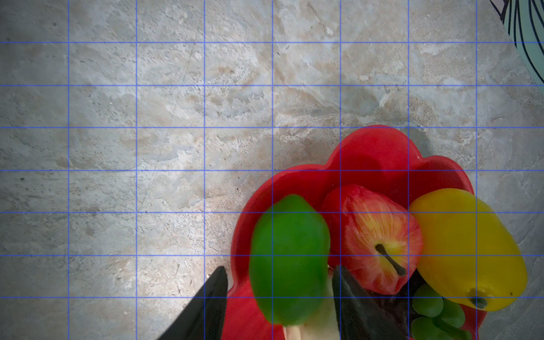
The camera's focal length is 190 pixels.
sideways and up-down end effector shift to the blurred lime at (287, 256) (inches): right by 0.2 and up by 0.4
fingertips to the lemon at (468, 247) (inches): 4.7
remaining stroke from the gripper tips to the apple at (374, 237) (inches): 1.0
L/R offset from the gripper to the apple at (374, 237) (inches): right by 2.4
